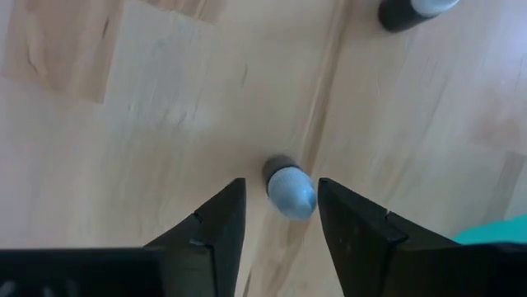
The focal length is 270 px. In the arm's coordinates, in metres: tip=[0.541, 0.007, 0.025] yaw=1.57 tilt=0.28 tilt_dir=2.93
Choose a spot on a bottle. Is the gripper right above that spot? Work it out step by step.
Bottle: at (288, 189)
Going straight down, the gripper lands at: (288, 192)
Gap right in the picture ≈ 0.000 m
Gap up in the picture ≈ 0.003 m
Picture right, in the arm's axes = (cos(yaw), sin(yaw)) = (cos(1.57), sin(1.57)) = (0.001, 1.000)
Picture up, in the arm's axes = (-sin(yaw), cos(yaw)) = (-1.000, 0.001)
Move = gap right × picture right + gap up × picture up = 0.000 × (0.001, 1.000) + 0.003 × (-1.000, 0.001) = (-0.003, 0.000) m
Goal = tip + move = (0.541, 0.007) + (-0.003, 0.000) = (0.538, 0.007) m
Distance to move = √((-0.003)² + 0.000²) = 0.003 m
Lined up (within 0.02 m)? 0.003 < 0.02, so yes
